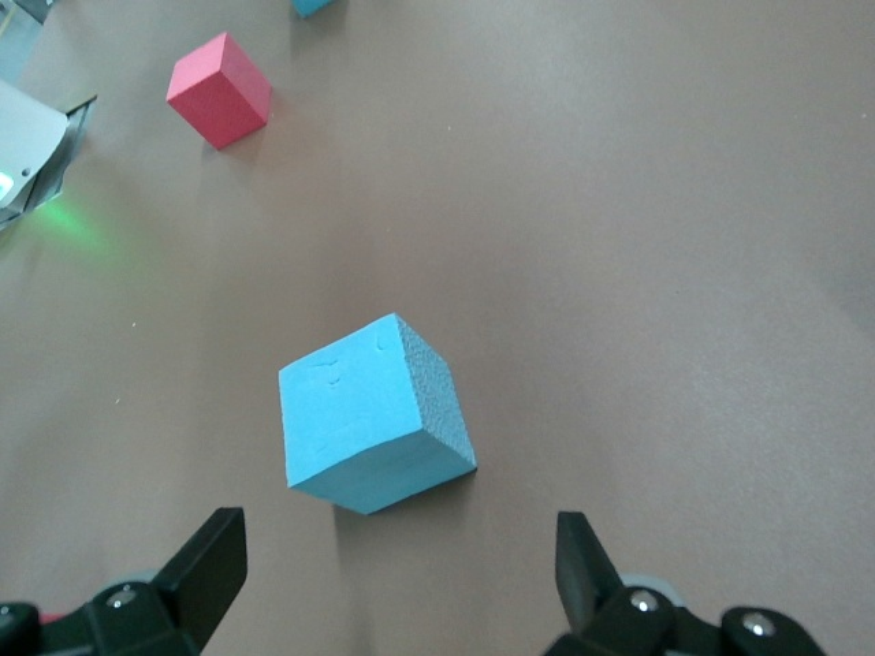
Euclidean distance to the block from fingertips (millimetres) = 55
